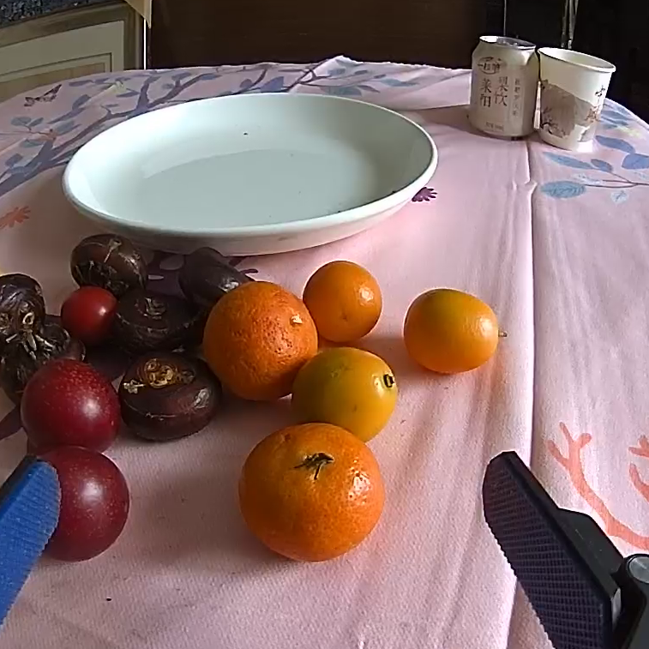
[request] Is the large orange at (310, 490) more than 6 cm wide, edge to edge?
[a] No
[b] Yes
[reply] [a] No
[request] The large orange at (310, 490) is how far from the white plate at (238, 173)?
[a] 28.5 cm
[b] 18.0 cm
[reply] [a] 28.5 cm
